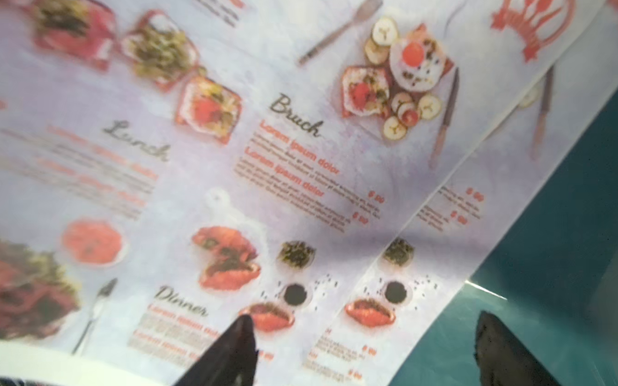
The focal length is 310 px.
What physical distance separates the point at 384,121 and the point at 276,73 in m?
0.036

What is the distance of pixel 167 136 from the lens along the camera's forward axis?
0.105 metres

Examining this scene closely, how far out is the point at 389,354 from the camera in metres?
0.137

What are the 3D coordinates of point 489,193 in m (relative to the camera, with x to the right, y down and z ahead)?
(0.063, 0.000, 0.099)

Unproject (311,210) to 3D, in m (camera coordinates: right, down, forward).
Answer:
(0.002, 0.005, 0.115)

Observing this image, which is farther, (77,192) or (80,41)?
(77,192)

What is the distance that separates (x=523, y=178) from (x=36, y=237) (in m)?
0.168

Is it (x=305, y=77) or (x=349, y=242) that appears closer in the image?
(x=305, y=77)

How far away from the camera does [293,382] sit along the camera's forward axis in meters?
0.152

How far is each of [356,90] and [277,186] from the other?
4.1 centimetres

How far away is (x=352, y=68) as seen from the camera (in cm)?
8.8

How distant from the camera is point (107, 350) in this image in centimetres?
14.8

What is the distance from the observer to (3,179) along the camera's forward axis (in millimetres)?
116

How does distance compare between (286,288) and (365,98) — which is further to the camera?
(286,288)

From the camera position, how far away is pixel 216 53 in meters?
0.092

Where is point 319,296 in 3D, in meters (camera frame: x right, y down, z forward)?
(0.006, 0.039, 0.131)

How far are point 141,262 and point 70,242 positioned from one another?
23 mm

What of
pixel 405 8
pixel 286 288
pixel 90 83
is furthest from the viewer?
pixel 286 288

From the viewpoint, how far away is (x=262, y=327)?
14.0 centimetres

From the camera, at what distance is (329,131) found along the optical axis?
9.9 centimetres

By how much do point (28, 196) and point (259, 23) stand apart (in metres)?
0.093

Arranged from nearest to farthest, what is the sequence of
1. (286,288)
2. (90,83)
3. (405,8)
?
(405,8)
(90,83)
(286,288)

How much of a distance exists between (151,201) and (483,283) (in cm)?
12.3
